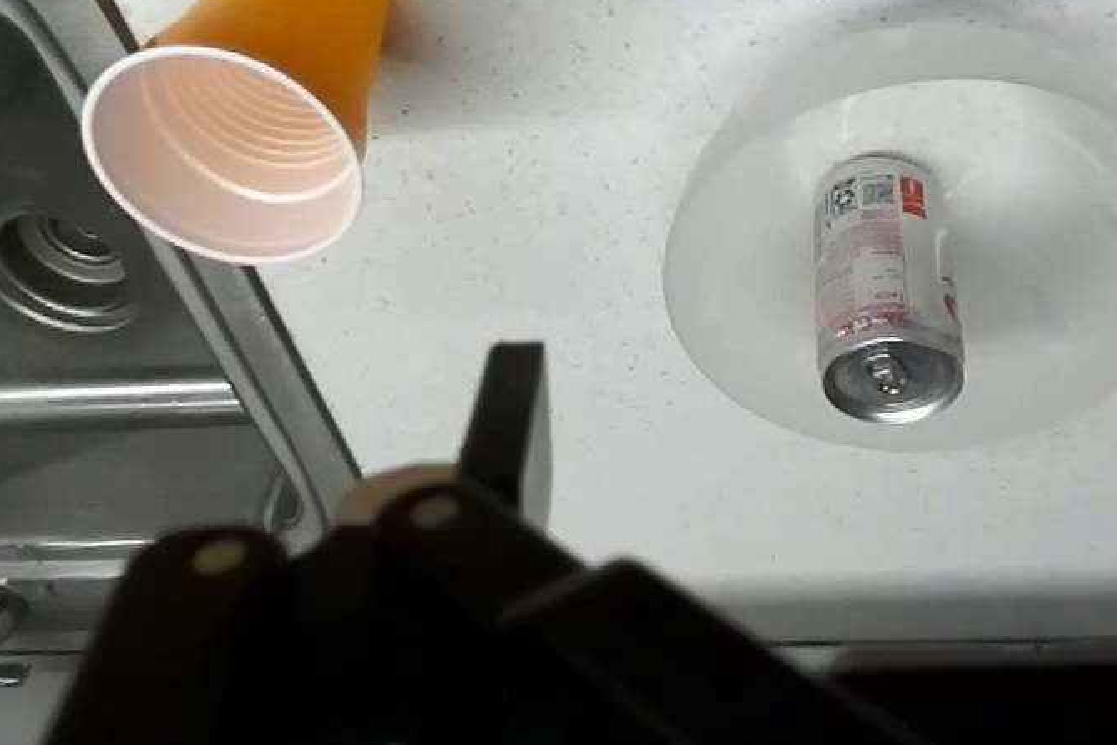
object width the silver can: 2.1 inches
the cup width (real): 3.3 inches
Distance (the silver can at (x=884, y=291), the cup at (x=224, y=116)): 10.0 inches
